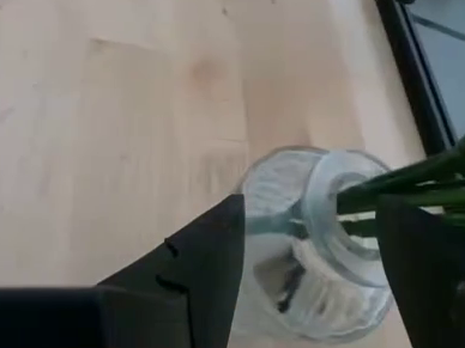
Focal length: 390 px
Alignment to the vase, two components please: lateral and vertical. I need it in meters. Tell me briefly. 0.004 meters to the right and 0.033 meters down should do it.
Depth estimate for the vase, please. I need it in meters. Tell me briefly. 0.123 meters or so.
